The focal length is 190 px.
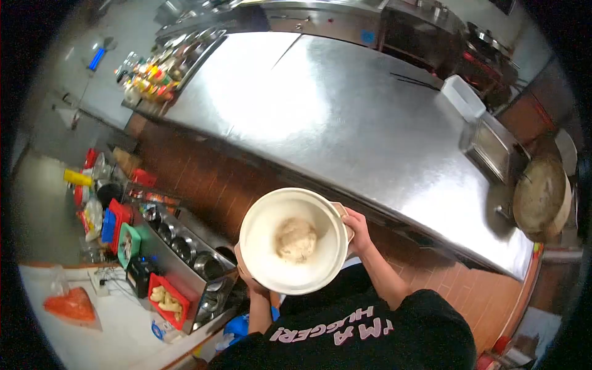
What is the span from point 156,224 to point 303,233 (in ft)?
3.874

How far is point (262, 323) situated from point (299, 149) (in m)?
0.593

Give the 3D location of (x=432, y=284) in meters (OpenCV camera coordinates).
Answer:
(1.119, 0.750, 1.170)

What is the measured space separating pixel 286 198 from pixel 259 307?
1.032 feet

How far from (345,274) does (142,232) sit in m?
1.067

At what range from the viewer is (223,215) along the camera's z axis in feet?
4.801

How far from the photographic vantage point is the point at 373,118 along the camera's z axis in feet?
2.091

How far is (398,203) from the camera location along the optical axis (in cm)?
60.2

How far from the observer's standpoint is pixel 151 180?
4.859 feet

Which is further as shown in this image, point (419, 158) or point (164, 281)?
point (164, 281)

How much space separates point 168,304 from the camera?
62.7 centimetres

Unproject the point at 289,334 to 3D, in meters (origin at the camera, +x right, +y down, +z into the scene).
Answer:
(-0.018, 0.264, 0.289)

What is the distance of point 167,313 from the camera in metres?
0.602

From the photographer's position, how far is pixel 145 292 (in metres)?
0.626

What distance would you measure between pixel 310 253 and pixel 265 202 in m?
0.187

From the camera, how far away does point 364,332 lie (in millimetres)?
225

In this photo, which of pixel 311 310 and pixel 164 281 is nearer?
pixel 311 310

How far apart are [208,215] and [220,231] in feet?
0.571

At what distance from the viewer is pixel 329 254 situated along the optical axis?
0.465 m

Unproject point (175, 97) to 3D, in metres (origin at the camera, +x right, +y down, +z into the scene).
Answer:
(-0.774, -0.616, 0.882)
